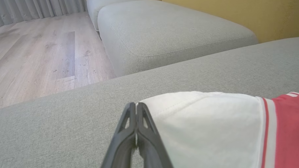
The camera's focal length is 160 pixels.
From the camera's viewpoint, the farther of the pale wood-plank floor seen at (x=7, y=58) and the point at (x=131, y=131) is the pale wood-plank floor seen at (x=7, y=58).
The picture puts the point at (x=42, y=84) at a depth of 1030 mm.
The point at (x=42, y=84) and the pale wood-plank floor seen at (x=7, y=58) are 819 mm apart.
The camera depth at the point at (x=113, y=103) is 276 mm.
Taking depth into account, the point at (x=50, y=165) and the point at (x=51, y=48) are 1720 mm apart.
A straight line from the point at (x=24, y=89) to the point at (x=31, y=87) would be 45 mm long.
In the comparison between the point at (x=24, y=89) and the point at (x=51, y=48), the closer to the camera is the point at (x=24, y=89).
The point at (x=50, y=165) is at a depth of 182 mm.
